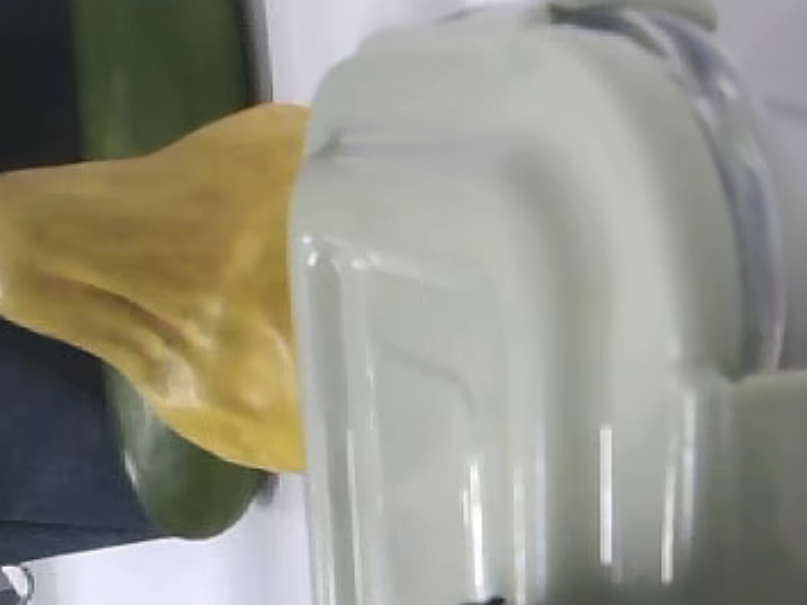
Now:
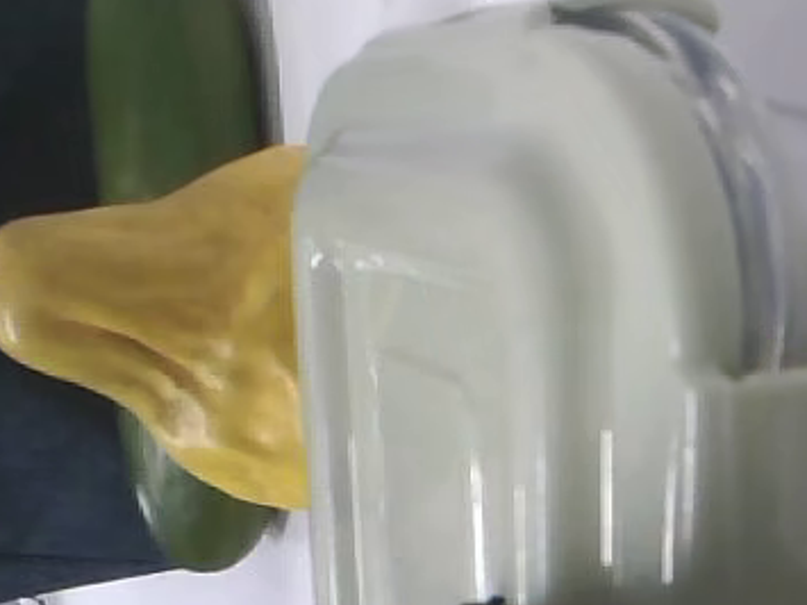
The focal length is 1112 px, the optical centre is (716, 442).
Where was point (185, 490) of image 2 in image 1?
[174, 454]
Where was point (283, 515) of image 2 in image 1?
[272, 479]
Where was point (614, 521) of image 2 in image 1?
moved
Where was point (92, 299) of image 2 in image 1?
[79, 254]
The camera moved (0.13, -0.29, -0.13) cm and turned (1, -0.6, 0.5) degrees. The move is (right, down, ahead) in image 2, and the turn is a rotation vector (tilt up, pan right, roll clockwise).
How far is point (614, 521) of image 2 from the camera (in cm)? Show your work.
Same point in image 1: it moved, so can't triangulate
Depth ≈ 9.5 cm
